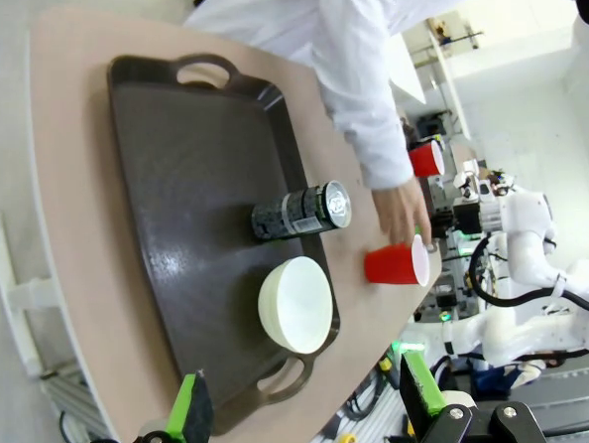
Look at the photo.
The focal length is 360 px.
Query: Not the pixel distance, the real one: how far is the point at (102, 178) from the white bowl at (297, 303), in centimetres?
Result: 24.7 centimetres.
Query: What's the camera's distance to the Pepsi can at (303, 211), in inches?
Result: 14.8 inches.
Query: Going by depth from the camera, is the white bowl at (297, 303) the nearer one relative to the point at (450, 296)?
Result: Yes.
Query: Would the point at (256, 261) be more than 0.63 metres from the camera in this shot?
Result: No.
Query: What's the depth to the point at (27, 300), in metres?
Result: 0.719 metres.
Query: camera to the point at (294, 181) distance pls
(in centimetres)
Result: 51.5 centimetres.
